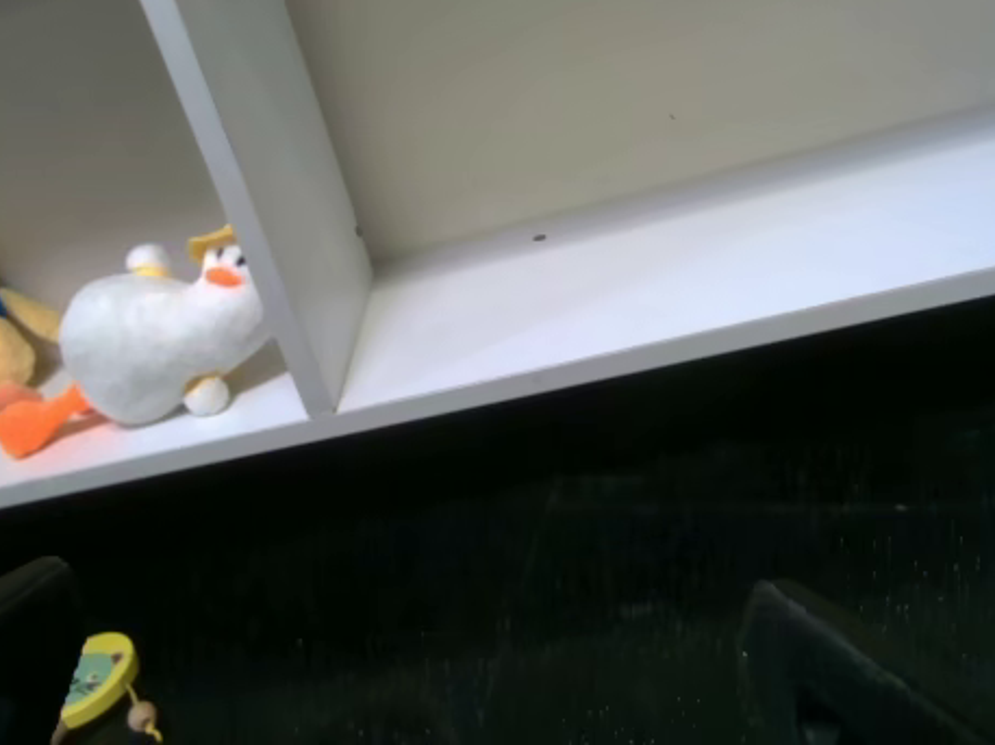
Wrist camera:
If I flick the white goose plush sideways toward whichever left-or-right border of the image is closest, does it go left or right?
Left.

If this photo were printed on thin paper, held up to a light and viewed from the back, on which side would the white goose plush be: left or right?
Right.

